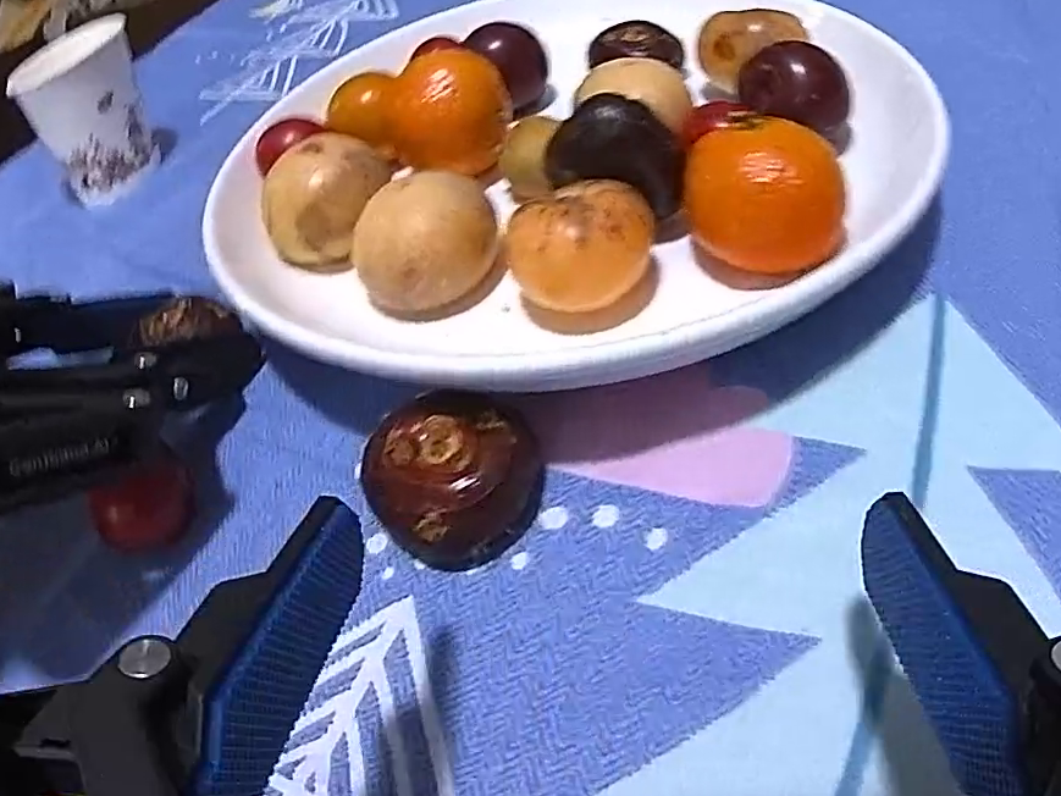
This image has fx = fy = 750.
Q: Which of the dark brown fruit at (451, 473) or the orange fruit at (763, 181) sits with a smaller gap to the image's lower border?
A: the dark brown fruit
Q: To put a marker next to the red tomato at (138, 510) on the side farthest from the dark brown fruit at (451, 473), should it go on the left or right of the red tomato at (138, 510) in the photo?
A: left
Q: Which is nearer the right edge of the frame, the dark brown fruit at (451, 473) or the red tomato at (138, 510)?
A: the dark brown fruit
